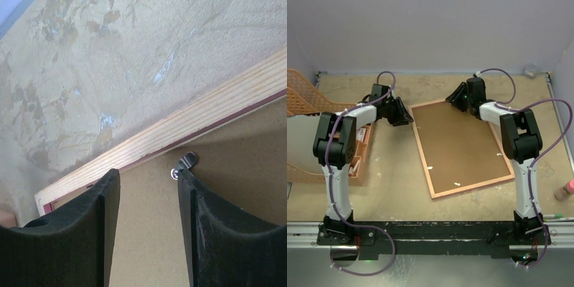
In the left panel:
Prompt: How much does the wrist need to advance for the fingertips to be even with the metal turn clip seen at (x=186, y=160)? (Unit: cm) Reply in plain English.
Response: To be level with the metal turn clip seen at (x=186, y=160), the gripper must still advance 1.0 cm.

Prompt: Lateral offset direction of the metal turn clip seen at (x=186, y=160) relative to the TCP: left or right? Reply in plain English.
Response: With the gripper as reference, the metal turn clip seen at (x=186, y=160) sits to the right.

